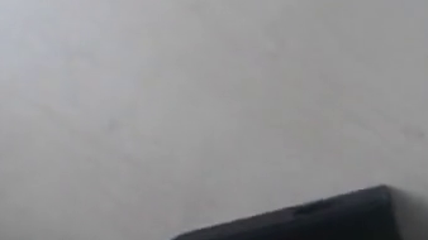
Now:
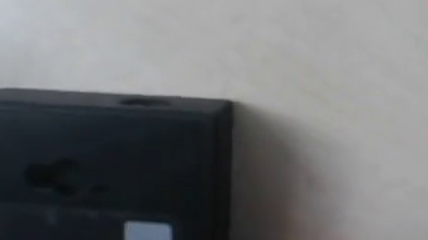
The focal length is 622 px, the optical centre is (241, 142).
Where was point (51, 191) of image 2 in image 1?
out of view
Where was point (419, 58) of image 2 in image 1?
out of view
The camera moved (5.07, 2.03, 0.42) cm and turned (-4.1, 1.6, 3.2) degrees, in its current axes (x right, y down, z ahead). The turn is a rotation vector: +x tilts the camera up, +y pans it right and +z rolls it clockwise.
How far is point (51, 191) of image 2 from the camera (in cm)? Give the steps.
In image 1: out of view, so can't triangulate
Depth ~ 11.1 cm
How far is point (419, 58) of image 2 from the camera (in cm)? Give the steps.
In image 1: out of view, so can't triangulate
Depth ~ 12.5 cm
